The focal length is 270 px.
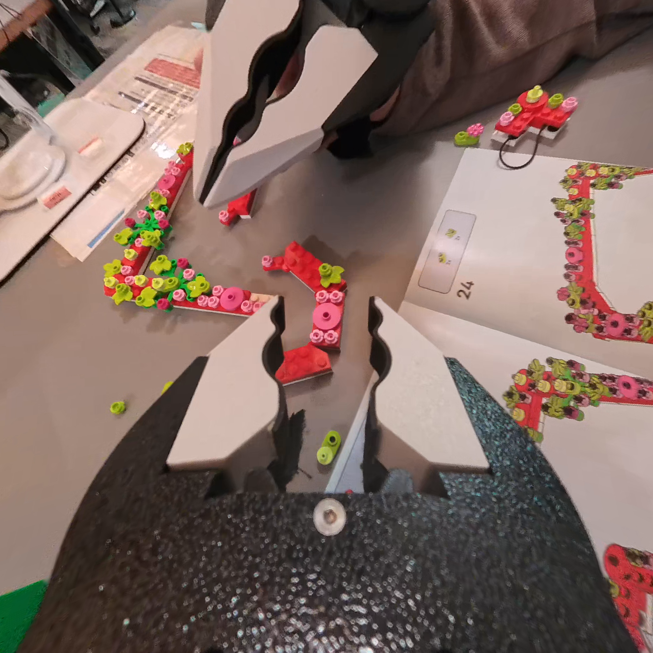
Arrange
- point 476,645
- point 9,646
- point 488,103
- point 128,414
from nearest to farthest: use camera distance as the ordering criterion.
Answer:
point 476,645 < point 9,646 < point 128,414 < point 488,103

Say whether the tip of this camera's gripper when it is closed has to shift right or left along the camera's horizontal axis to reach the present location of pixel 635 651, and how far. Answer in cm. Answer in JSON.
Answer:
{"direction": "right", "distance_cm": 4.4}

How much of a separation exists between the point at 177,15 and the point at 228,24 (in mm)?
408

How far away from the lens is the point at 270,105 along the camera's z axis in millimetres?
118

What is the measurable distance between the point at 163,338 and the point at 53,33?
2.298 m

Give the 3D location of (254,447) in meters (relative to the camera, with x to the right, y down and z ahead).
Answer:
(-0.018, 0.029, 0.067)

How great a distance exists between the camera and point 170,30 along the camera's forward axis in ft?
1.131

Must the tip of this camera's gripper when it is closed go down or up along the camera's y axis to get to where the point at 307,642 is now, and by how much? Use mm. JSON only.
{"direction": "down", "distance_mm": 58}

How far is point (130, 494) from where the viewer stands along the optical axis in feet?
0.184

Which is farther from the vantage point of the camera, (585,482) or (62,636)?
(585,482)

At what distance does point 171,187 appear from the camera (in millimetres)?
224

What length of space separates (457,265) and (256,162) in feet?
0.380

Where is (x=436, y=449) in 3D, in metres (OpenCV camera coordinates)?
(0.026, 0.029, 0.065)

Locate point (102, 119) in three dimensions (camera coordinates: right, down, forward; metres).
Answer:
(-0.242, -0.224, 0.297)

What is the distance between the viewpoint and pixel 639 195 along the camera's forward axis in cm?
15.1

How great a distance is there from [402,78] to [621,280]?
0.146 metres

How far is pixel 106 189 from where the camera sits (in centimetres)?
25.6

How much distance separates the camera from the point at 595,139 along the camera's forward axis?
16.9 cm

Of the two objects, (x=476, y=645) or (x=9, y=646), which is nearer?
(x=476, y=645)

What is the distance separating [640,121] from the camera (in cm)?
16.7

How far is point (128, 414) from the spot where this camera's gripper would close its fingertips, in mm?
143

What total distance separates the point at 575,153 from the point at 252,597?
0.256m

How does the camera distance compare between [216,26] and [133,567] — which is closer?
[133,567]

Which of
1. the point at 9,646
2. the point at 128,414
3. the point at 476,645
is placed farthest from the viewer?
the point at 128,414

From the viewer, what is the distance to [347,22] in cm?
12.6

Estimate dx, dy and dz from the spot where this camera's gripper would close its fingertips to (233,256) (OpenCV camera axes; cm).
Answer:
(-6.8, -3.5, 4.6)

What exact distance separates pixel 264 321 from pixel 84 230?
24.5 centimetres
